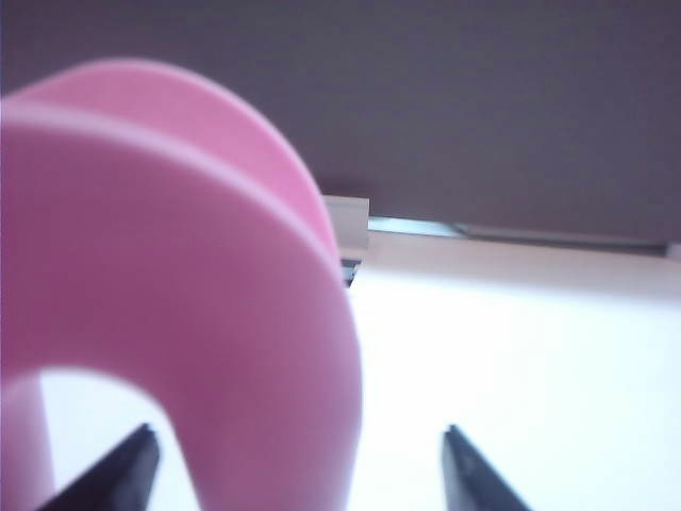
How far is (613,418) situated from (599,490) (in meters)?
0.06

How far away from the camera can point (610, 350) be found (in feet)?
1.19

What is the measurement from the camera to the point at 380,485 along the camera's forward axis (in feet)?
0.83

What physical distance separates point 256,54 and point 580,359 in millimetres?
401

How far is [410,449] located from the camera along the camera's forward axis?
27.6cm

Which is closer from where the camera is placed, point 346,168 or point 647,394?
point 647,394

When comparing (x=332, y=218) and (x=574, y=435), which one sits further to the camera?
(x=332, y=218)

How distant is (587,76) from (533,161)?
87mm

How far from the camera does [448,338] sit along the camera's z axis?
1.232 ft

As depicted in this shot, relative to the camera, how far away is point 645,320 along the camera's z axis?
40.1 cm

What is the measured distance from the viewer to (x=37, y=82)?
546 mm

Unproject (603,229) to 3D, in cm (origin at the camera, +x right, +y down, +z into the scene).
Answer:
(26.7, -2.6, 50.6)

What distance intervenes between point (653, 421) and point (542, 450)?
8.1 centimetres

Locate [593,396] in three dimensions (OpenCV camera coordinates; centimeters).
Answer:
(16.1, 9.3, 31.8)

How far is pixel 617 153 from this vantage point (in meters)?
0.47

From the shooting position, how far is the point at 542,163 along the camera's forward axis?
48.3cm

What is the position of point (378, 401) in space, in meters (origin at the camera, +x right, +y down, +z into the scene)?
(0.020, 0.095, 0.311)

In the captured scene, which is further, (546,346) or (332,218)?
(332,218)

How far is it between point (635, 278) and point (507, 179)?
0.15 meters

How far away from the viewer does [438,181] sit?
20.21 inches

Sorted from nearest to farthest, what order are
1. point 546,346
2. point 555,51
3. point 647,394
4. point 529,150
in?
1. point 647,394
2. point 546,346
3. point 555,51
4. point 529,150

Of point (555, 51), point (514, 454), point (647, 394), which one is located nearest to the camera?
point (514, 454)

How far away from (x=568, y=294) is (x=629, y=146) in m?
0.15
